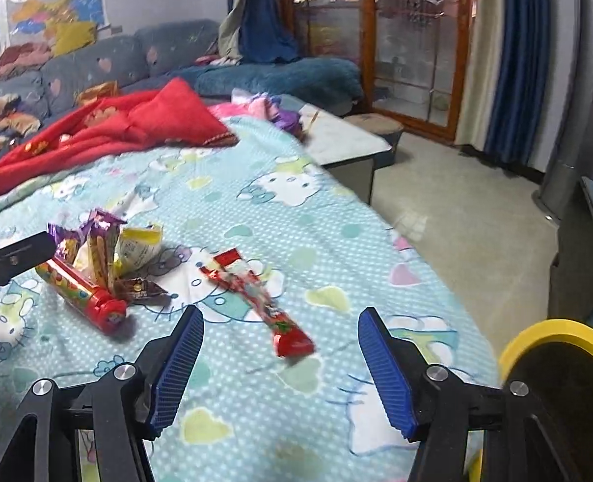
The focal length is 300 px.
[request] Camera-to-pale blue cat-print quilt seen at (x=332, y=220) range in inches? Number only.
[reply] 12.1
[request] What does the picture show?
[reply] Gripper jaws are over a patterned cloth holding colourful wrappers and a red blanket, with a sofa and a glass-paned door behind.
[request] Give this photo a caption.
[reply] A robot gripper reaches toward wrapped snacks in a living room.
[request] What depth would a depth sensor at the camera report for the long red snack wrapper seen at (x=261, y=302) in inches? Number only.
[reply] 8.3
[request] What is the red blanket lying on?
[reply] The pale blue cat-print cloth
